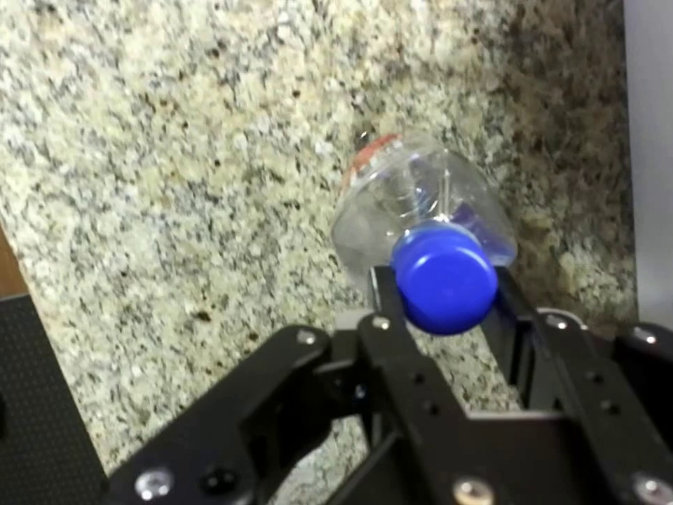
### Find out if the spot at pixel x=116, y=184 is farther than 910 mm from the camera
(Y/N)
N

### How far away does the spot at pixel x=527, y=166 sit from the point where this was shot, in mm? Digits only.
359

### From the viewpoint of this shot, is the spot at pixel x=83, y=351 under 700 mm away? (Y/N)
Y

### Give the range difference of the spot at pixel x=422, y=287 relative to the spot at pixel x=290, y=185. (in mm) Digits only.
-216

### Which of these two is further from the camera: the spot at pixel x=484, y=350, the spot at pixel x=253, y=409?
spot at pixel x=484, y=350

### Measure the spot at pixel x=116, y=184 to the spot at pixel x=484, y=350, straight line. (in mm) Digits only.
303

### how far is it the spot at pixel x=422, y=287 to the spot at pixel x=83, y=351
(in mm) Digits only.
355

